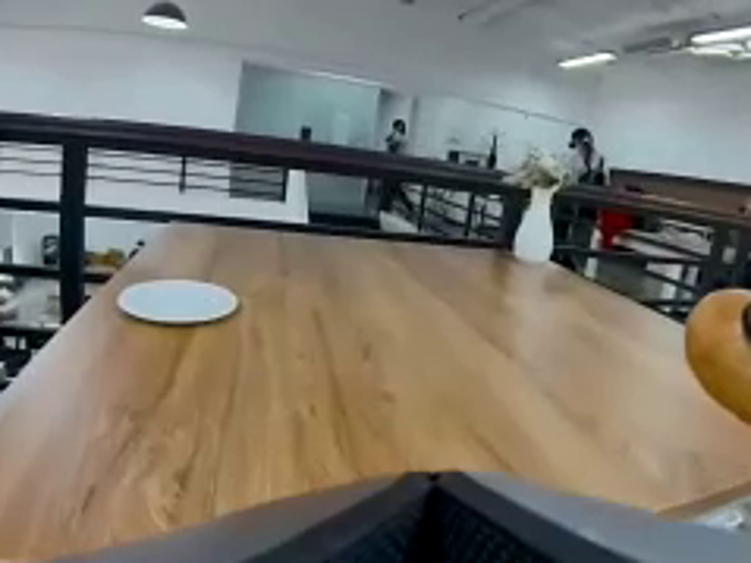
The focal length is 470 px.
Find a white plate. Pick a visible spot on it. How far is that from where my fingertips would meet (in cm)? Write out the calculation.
Where the fingertips would meet: at (443, 446), depth ≈ 11.0 cm
White plate: at (180, 309), depth ≈ 56.8 cm
Forward = object depth - fingertip depth = 56.8 - 11.0 = 45.8 cm
Right of the fingertips ≈ -30.1 cm
Down from the fingertips ≈ 5.2 cm
Total distance = sqrt(forward^2 + right^2 + down^2) = sqrt(45.8^2 + (-30.1)^2 + 5.2^2) = 55.1 cm
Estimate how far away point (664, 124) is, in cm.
578.1
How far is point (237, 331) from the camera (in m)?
0.553
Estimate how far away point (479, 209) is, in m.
4.842
